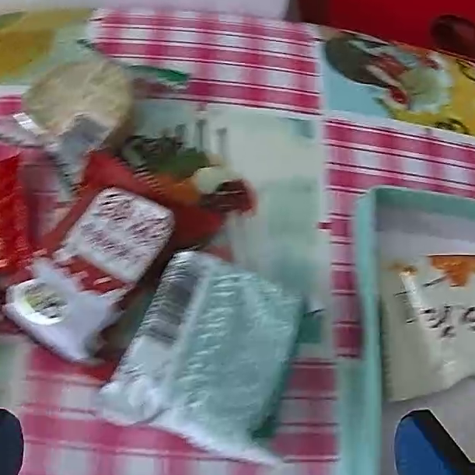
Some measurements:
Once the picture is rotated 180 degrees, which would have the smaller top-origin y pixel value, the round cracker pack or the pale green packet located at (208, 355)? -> the pale green packet
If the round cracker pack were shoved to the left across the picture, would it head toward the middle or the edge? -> the edge
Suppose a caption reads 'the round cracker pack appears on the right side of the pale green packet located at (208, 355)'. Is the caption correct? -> no
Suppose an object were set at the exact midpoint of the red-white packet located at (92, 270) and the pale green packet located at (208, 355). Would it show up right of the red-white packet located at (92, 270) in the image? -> yes
